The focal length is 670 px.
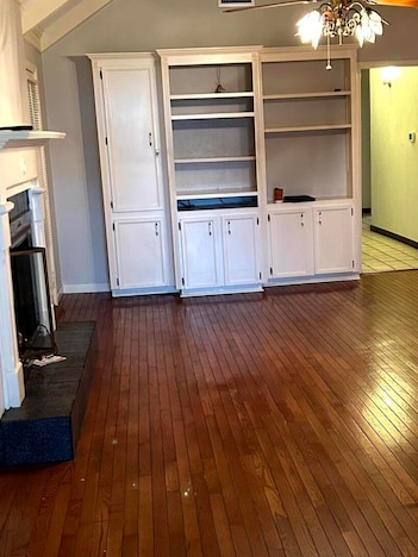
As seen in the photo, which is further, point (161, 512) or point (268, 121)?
point (268, 121)

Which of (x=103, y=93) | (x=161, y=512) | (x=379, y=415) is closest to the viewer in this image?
(x=161, y=512)

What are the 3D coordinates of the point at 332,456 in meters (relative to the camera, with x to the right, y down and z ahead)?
(0.63, 0.90, 3.41)

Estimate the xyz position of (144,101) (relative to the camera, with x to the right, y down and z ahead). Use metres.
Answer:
(-0.64, -1.79, 6.82)

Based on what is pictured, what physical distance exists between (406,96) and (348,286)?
10.7 ft

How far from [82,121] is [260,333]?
322cm

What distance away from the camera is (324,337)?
17.7 ft

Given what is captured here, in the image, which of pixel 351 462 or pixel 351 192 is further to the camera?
pixel 351 192

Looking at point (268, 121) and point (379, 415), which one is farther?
point (268, 121)

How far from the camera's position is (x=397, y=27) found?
7.13m

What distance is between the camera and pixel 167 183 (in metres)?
7.01

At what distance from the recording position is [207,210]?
6.92 meters

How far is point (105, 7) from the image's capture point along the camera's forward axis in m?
6.96

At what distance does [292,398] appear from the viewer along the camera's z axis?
13.8ft

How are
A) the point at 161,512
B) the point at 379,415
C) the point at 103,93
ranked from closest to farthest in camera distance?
the point at 161,512 < the point at 379,415 < the point at 103,93

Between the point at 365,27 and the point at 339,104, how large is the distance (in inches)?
139

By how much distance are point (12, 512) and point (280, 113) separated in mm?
5386

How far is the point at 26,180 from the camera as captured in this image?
14.7ft

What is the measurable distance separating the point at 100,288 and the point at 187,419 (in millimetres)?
3800

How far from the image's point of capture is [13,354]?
12.3 feet

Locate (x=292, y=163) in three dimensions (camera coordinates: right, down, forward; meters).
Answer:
(0.94, -1.29, 7.50)

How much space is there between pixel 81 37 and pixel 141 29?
622mm

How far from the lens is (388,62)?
720 cm
